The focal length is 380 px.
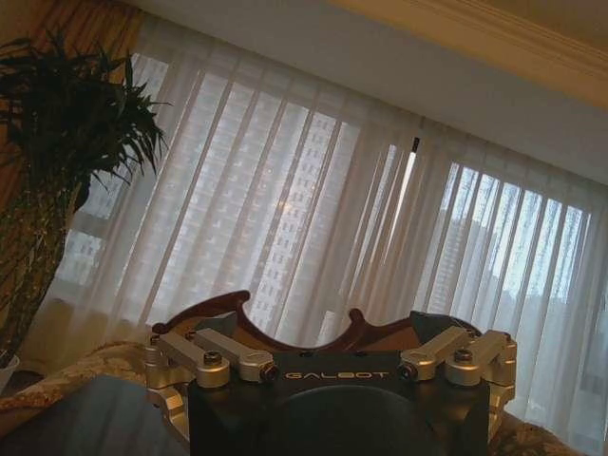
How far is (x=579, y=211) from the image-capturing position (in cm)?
273.4

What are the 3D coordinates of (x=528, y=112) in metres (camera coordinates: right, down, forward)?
(1.186, -0.636, 1.979)

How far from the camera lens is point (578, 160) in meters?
2.306

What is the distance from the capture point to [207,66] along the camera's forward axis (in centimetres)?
245.6

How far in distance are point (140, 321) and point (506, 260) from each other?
2.466m

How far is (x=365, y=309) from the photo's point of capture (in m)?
2.421

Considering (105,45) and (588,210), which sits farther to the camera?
(588,210)

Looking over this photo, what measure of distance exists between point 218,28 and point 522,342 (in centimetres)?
273.0

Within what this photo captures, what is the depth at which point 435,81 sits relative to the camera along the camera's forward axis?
1.984 m

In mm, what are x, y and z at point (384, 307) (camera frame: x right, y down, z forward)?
(515, 498, 2467)

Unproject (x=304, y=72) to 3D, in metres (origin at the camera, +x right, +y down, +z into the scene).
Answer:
(-0.012, -1.084, 2.539)

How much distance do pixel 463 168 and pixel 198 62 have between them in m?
1.959

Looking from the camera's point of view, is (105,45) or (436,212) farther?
(436,212)

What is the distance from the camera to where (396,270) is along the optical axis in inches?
98.69

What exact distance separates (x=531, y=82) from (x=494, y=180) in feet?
3.413

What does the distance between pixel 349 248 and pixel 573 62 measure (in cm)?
151.1

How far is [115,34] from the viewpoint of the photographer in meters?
2.247

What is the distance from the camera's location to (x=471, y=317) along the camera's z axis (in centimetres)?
243.0

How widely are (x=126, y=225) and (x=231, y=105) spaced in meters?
1.013

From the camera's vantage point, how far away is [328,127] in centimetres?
252.7
